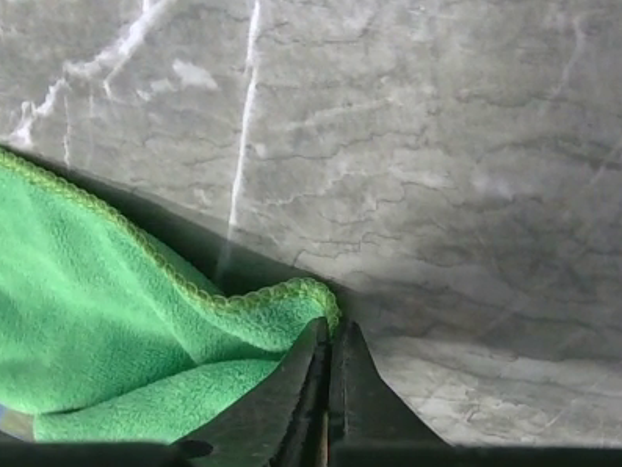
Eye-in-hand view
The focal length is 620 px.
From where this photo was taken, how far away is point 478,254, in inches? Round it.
5in
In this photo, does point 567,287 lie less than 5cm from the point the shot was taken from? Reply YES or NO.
NO
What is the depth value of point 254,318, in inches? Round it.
6in
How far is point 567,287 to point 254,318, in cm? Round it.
8cm
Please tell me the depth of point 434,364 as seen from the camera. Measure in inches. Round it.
6in
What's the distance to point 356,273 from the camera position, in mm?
138mm
